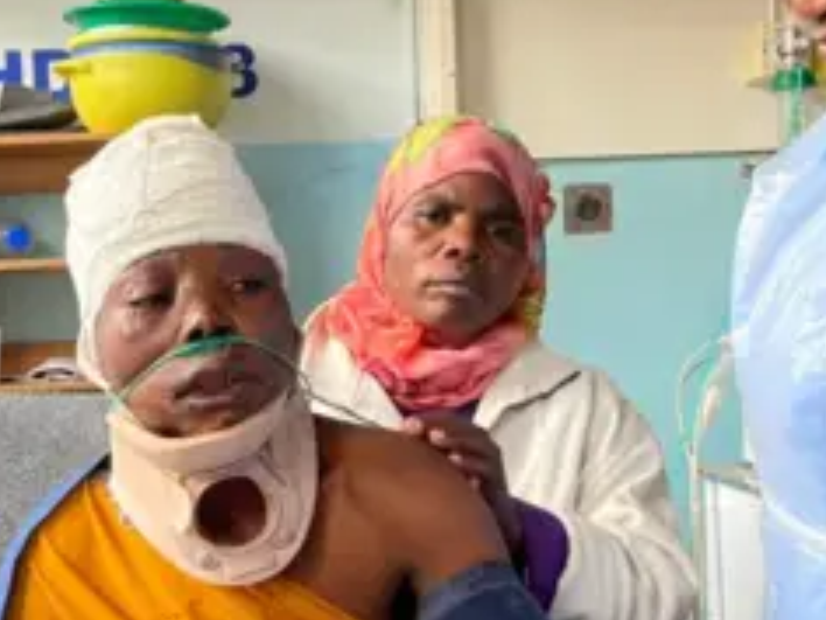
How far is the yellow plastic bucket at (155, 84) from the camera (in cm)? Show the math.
Edges: (67, 94), (234, 72)
Real size ≈ 27.5 cm
Size in pixels = √((234 - 67)² + (94 - 72)²) = 168 px
Focal length ≈ 1540 px
Distance from the camera = focal length · real size / size in pixels = 1540 · 27.5 / 168 = 252.1 cm
